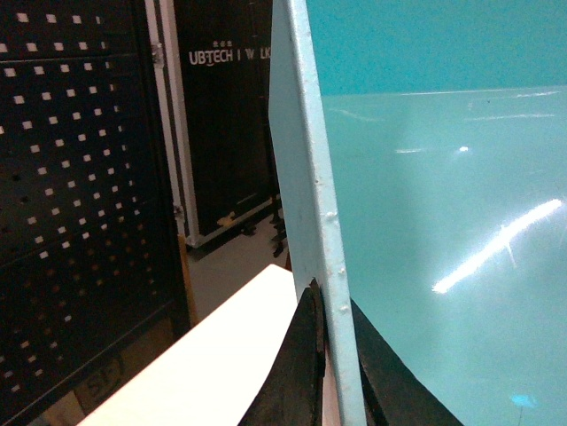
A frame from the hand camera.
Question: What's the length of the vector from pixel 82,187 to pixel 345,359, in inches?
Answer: 26.8 inches.

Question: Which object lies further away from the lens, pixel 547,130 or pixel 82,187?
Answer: Pixel 82,187.

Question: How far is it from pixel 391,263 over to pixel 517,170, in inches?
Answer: 3.7 inches.

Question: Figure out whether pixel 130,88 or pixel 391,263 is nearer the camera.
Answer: Pixel 391,263.

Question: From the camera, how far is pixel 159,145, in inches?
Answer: 28.4 inches.

